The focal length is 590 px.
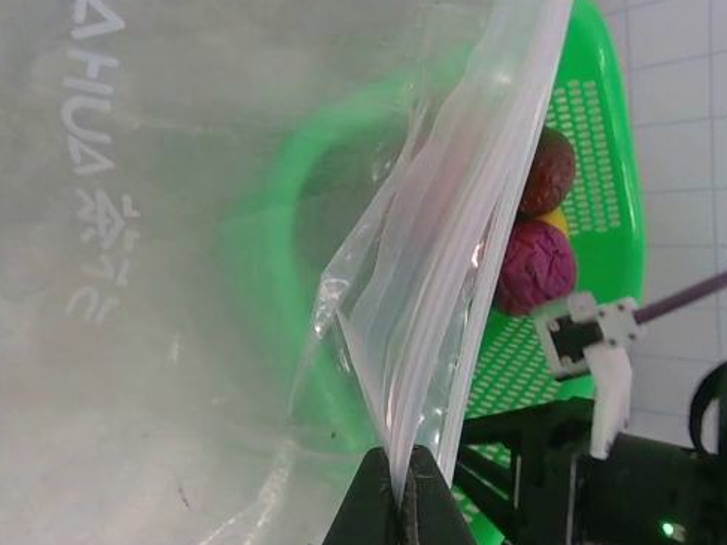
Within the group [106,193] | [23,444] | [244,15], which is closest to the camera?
[23,444]

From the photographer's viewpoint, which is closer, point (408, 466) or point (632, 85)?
point (408, 466)

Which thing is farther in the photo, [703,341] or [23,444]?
[703,341]

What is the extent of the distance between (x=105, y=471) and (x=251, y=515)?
0.295 ft

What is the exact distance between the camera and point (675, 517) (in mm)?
243

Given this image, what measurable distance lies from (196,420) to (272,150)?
0.153 m

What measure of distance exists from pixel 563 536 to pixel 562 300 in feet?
0.354

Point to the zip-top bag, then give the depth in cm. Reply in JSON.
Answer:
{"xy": [138, 288], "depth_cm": 28.2}

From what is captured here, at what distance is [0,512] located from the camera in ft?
0.794

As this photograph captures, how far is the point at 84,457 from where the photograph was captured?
26.6cm

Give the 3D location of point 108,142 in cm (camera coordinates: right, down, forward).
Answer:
(-11.6, -5.9, 27.1)

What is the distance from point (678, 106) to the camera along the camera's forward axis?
0.644m

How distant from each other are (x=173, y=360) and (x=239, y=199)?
0.092 m

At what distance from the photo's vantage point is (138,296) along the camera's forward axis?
28.2cm

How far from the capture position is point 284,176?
34.1cm

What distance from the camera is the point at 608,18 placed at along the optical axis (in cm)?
68.6

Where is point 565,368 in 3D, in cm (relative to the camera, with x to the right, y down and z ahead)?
(9.8, 4.6, 27.9)

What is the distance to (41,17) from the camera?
9.84 inches
